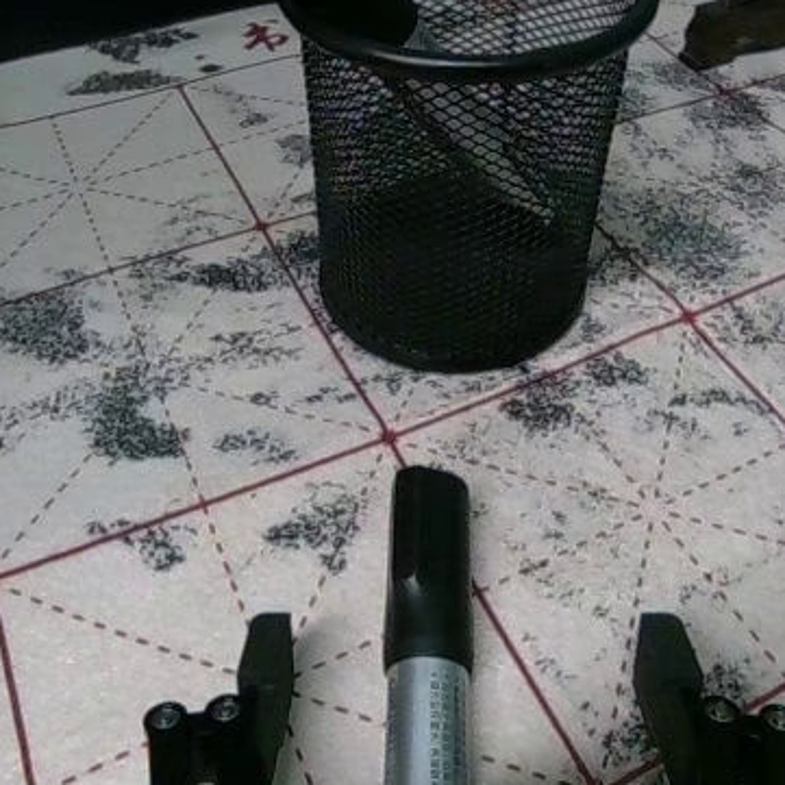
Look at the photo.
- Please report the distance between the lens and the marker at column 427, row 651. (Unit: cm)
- 17 cm
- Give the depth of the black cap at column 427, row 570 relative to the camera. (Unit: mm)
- 183 mm
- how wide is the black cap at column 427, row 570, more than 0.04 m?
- nope
